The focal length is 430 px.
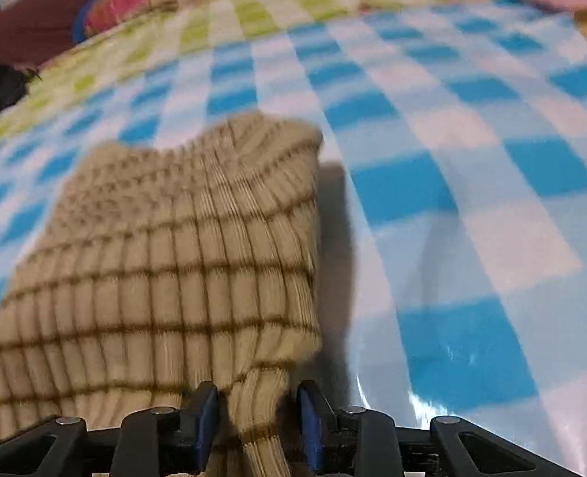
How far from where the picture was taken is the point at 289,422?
134 millimetres

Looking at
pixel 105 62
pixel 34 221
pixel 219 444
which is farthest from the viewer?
pixel 105 62

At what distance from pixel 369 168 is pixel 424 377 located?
146mm

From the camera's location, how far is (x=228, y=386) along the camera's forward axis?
0.472 feet

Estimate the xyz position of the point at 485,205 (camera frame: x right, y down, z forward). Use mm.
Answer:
(113, -22, 236)

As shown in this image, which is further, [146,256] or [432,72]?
[432,72]

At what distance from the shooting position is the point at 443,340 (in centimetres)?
18.4

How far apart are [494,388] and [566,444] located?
0.138 feet

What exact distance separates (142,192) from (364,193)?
13.2cm

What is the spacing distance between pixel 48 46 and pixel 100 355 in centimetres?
231.6

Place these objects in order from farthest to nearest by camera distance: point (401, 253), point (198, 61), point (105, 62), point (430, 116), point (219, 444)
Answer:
point (105, 62) → point (198, 61) → point (430, 116) → point (401, 253) → point (219, 444)

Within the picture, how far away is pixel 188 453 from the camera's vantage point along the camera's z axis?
84mm

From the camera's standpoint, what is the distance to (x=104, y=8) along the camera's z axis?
1.59 metres

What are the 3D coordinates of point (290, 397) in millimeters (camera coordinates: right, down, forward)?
(0, 54, 139)

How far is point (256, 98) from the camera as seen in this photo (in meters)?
0.43

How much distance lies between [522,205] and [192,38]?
0.65m

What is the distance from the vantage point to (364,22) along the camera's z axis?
0.56 m

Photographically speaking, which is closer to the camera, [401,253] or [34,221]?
[401,253]

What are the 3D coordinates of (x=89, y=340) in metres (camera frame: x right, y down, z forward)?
(-0.087, 0.042, 0.165)

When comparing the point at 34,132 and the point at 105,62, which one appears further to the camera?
the point at 105,62

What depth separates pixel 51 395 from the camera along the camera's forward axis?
15.9cm

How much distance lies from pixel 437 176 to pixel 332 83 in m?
0.19

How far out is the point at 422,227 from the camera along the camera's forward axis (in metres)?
0.23
